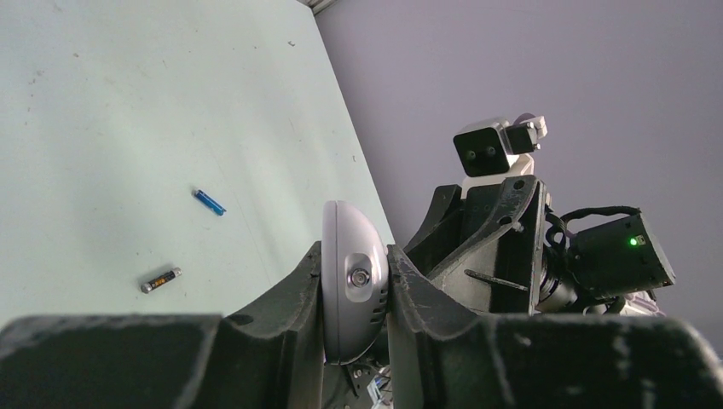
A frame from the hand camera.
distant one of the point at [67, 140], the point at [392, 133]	point at [392, 133]
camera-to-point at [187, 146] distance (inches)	18.2
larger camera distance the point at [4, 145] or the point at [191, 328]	point at [4, 145]
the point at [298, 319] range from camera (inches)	3.0
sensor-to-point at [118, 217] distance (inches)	14.4
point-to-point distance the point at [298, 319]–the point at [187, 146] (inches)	17.8
